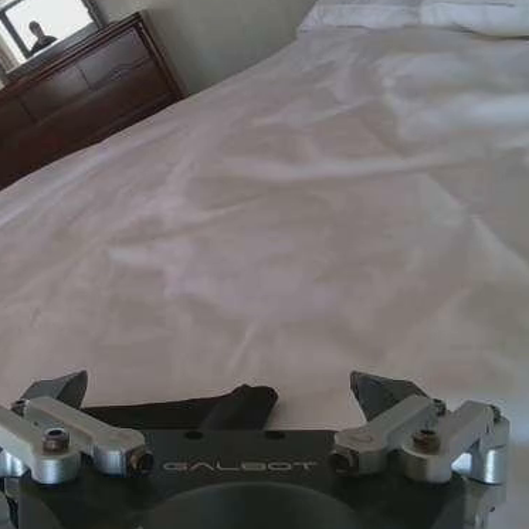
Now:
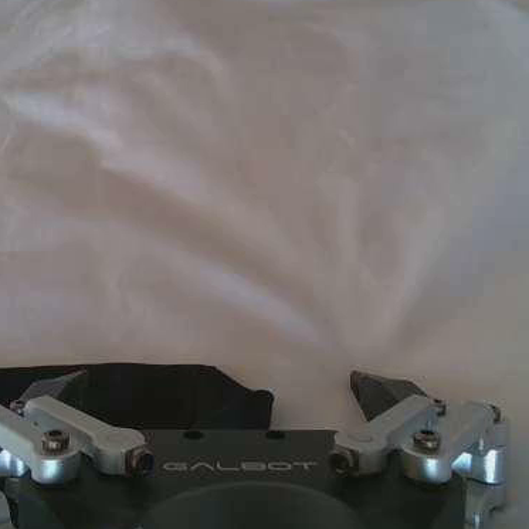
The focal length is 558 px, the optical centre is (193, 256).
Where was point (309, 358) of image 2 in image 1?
[287, 387]
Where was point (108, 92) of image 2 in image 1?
[178, 243]
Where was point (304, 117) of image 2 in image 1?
[300, 252]
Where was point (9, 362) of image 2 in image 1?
[109, 407]
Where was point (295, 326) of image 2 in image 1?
[281, 372]
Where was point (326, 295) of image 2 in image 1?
[301, 353]
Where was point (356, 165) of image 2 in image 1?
[328, 278]
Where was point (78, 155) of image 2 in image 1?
[157, 284]
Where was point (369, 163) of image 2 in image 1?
[335, 277]
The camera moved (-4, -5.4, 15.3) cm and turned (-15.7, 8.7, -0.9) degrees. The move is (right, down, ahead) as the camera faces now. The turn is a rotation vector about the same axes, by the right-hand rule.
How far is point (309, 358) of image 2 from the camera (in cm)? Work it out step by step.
Match in image 1: (287, 387)
Lens distortion: small
Without the rotation = (287, 387) rotated by (15.7, -8.7, 0.9) degrees = (199, 232)
Disparity in y = 232 - 358 = -126 px
Pixels from centre = 232 - 256 = -24 px
Depth = (focal length * move down - pixels from centre * move ahead) / disparity = (558 * (-5.4) - (-24) * 15.3) / (-126) = (-3013.2 - (-367.2)) / (-126) = -2646 / (-126) = 21.0 cm
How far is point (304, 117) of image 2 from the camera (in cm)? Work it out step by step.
Match in image 1: (300, 252)
Lens distortion: small
Without the rotation = (300, 252) rotated by (15.7, -8.7, 0.9) degrees = (217, 97)
Disparity in x = 217 - 304 = -87 px
Pixels from centre = 217 - 193 = 24 px
Depth = (focal length * move right - pixels from centre * move ahead) / disparity = (558 * (-4) - 24 * 15.3) / (-87) = (-2232 - 367.2) / (-87) = -2599.2 / (-87) = 29.9 cm
